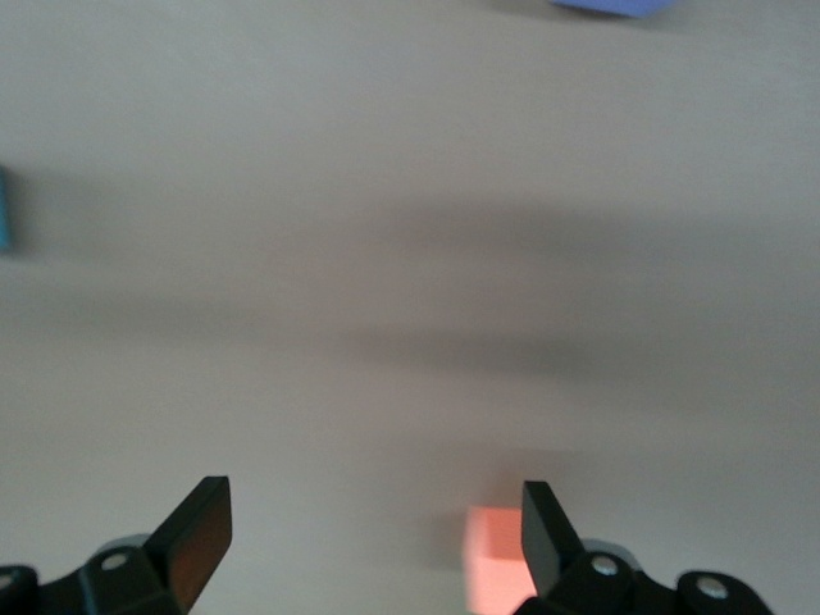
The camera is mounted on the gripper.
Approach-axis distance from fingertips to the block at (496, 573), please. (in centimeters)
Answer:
21.1 cm
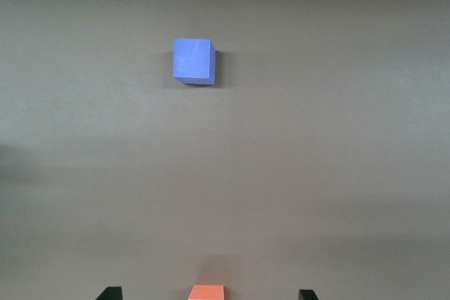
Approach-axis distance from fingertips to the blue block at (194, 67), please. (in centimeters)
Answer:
34.4 cm
